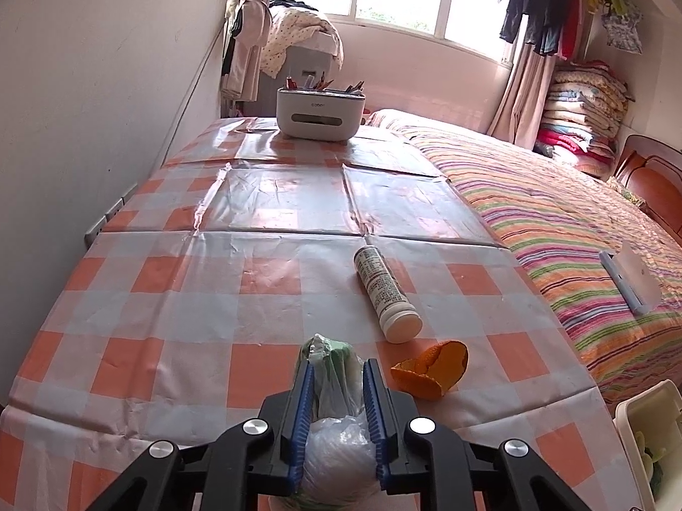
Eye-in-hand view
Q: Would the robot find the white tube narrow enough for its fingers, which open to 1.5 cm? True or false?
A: false
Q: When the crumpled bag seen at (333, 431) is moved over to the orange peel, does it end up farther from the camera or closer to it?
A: farther
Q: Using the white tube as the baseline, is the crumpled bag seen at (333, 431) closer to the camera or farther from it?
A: closer
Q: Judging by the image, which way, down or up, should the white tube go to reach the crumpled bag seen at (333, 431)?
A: down
